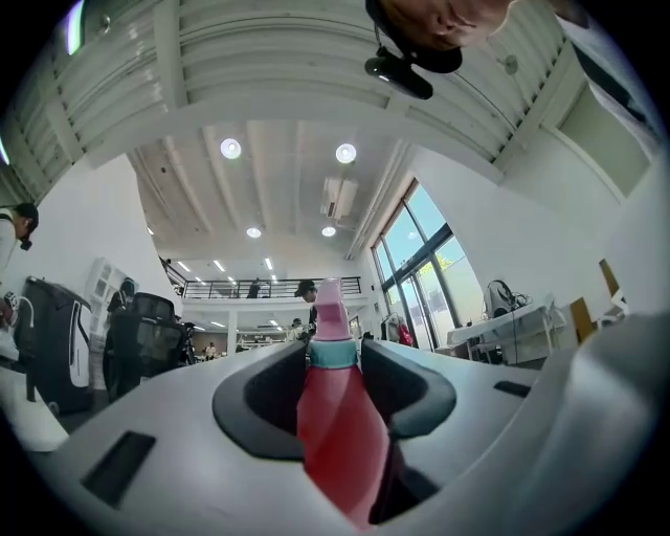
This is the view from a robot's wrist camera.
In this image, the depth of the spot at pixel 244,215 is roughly 237 in.
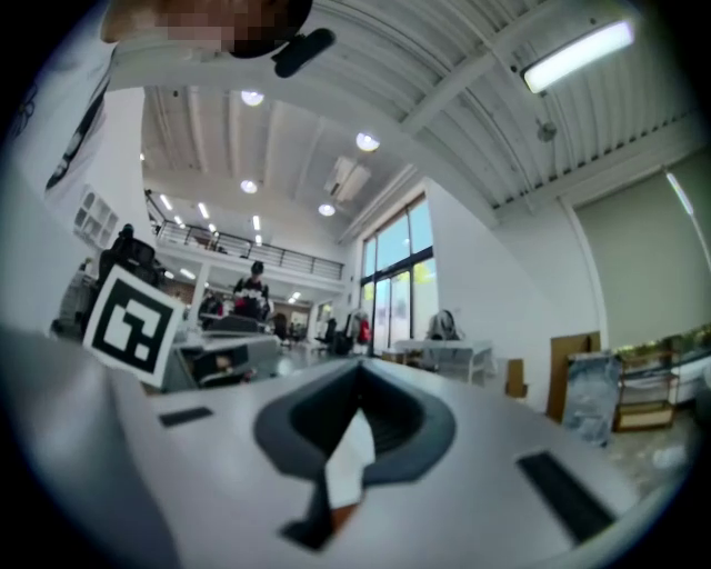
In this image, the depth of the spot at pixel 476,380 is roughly 70 in.
